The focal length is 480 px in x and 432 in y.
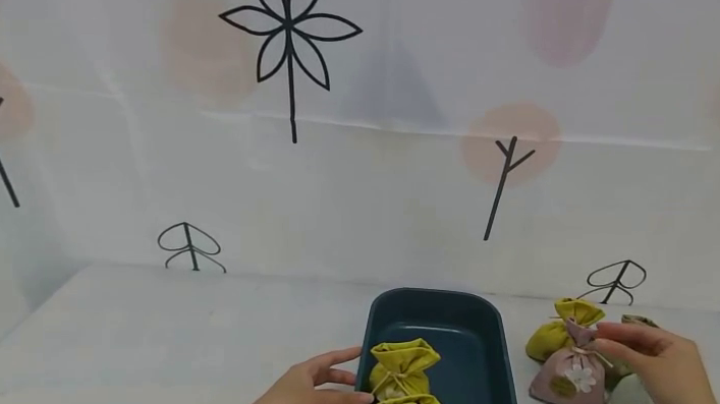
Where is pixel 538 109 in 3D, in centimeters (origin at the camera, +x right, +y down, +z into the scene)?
(20.2, -11.6, 52.5)

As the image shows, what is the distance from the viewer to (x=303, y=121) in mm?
573

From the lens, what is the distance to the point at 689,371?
37.6cm

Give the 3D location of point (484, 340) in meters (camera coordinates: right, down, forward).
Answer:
(0.159, 0.196, 0.588)

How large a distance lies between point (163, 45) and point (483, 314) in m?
0.515

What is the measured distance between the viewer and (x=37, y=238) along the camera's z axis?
70.9cm

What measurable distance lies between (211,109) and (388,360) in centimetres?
37.3

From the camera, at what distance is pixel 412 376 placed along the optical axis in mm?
492

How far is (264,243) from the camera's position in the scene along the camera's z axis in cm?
70.0

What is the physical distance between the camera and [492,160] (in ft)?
1.846

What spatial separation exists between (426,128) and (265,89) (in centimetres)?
18.6

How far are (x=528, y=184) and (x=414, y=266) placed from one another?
21.2 cm

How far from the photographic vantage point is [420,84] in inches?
20.60

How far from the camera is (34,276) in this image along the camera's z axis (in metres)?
0.717

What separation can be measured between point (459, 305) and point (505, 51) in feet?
1.164

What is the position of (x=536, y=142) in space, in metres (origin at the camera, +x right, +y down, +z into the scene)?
(0.207, -0.078, 0.544)

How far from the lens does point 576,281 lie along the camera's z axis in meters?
0.664
